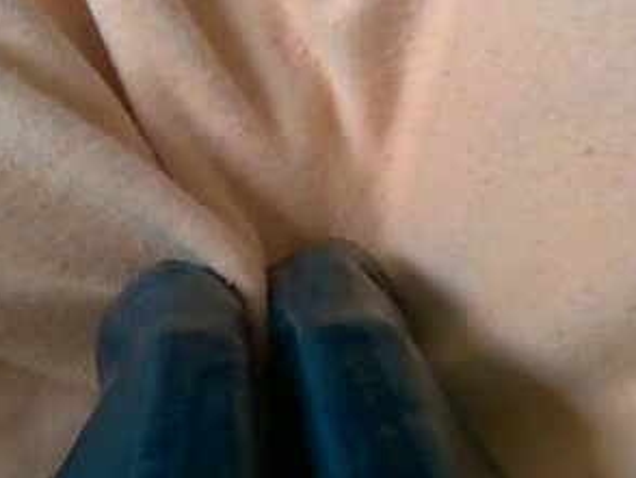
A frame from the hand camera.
[INFO] the spot at x=338, y=44 observed depth (mm): 94
[INFO] the spot at x=606, y=360 depth (from camera) (mm): 81
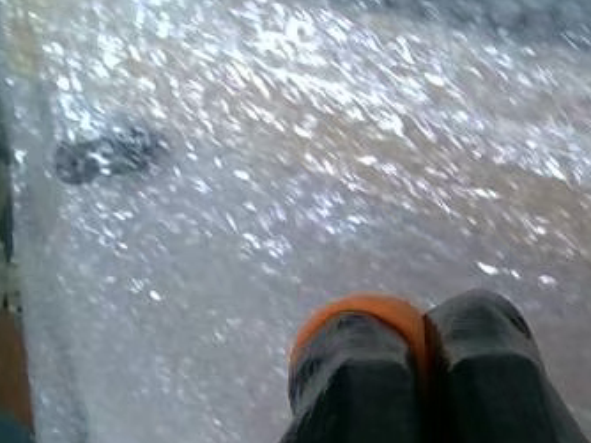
[INFO] the spot at x=379, y=78 observed depth (mm): 235
[INFO] the spot at x=110, y=261 depth (from camera) (mm): 337
